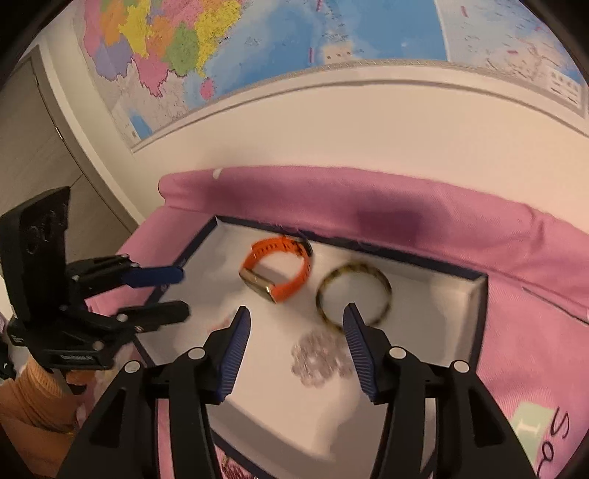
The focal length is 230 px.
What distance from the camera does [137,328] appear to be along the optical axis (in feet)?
0.38

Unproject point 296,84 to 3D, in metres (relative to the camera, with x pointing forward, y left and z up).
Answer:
(0.177, -0.001, 0.168)

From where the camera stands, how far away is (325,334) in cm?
16.6

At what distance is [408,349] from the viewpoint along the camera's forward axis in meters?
0.14

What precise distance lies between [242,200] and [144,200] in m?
0.84

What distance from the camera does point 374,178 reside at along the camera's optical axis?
0.21 metres

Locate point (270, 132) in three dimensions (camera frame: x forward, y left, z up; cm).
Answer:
(24.7, 3.1, 14.9)

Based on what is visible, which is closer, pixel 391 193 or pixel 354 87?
pixel 354 87

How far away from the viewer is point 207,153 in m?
0.34

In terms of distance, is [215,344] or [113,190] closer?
[215,344]

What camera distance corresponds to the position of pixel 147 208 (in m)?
0.96

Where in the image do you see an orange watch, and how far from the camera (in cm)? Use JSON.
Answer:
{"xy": [278, 271], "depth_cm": 22.1}

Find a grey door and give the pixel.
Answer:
(41, 154)

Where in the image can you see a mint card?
(530, 424)

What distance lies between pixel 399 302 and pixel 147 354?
9.56 inches

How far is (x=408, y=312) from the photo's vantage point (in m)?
0.15

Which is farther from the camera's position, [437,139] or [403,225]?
[403,225]

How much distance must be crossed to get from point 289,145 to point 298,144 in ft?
0.04

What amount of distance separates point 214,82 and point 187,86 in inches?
2.48

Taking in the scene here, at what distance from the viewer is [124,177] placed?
0.80 m

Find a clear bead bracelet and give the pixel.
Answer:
[320, 355]

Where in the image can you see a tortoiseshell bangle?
(353,294)
